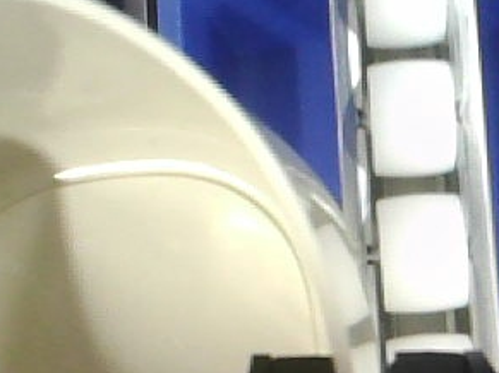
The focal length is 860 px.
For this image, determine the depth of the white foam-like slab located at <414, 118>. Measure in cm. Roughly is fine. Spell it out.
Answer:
Twenty-one centimetres.
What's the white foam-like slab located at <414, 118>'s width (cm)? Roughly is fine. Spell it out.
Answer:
Two centimetres.
